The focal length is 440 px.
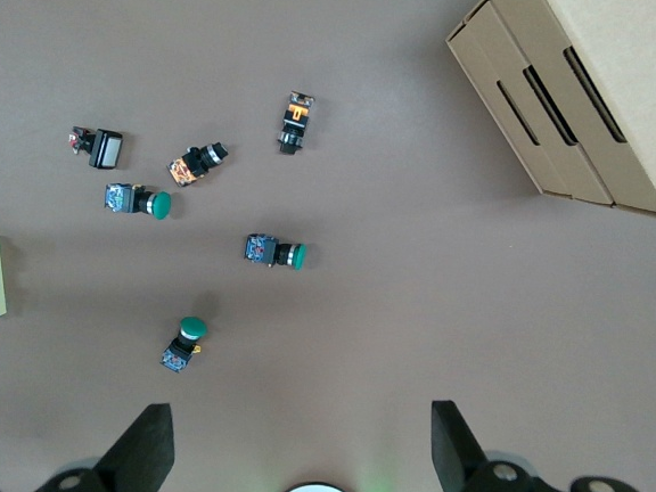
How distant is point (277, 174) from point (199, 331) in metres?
0.247

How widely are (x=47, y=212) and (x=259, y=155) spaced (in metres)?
0.315

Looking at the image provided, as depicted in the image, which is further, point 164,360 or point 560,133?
point 164,360

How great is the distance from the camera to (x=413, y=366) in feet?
2.134

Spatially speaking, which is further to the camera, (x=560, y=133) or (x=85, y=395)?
(x=85, y=395)

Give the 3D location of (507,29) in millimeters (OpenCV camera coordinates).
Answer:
(163, -198, 398)

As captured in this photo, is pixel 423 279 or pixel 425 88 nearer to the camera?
pixel 425 88

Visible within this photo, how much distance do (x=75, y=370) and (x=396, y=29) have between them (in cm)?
67.5

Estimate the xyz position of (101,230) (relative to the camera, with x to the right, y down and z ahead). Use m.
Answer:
(-0.321, -0.022, 0.626)

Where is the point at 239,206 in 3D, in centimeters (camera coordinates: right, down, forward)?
(-12.2, -5.4, 61.1)

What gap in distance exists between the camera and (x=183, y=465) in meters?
0.700

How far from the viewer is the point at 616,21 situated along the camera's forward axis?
320mm

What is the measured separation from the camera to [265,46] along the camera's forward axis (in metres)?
0.566

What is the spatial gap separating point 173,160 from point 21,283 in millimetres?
300

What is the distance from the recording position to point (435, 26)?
0.552 meters

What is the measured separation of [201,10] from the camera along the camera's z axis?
0.560 meters

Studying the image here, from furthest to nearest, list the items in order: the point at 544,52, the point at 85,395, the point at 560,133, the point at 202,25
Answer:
the point at 85,395
the point at 202,25
the point at 560,133
the point at 544,52

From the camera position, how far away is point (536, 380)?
0.648m

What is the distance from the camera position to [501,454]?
0.677m

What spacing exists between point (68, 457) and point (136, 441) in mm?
743

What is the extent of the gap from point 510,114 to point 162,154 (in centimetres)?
45.0

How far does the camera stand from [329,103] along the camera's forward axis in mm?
577

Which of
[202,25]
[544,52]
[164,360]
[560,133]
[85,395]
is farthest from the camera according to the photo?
[85,395]
